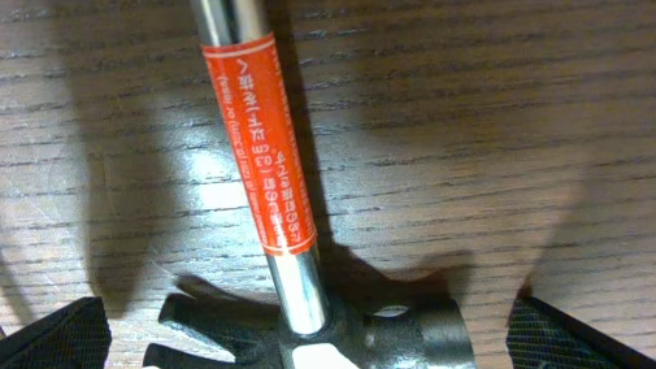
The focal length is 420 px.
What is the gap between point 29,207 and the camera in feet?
0.264

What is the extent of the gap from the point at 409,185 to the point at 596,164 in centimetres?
3.3

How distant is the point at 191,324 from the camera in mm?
94

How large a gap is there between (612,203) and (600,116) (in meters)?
0.020

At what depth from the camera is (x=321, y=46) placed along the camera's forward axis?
0.065 meters

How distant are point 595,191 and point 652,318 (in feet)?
0.139

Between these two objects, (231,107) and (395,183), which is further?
(395,183)

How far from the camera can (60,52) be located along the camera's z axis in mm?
64

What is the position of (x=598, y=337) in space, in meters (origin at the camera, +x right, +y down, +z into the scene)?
(0.046, 0.026, 0.075)

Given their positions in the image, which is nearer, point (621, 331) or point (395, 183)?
point (395, 183)

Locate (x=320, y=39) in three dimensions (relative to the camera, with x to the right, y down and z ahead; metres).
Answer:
(-0.001, -0.022, 0.064)

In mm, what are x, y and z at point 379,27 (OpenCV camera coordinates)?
(8, -24, 63)

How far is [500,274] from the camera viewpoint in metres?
0.091

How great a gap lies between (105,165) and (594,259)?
0.099 m

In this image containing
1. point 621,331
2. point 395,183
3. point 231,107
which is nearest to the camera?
point 231,107

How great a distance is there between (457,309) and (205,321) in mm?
55

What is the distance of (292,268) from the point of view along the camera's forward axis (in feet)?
0.237

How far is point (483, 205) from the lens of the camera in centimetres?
8.1

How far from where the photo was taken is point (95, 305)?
0.088 metres

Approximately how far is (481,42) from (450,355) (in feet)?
0.192

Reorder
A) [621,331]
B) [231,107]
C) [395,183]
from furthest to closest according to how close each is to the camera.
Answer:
[621,331] > [395,183] > [231,107]

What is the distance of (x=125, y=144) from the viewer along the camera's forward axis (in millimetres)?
73

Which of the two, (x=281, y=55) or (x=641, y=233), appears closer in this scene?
(x=281, y=55)
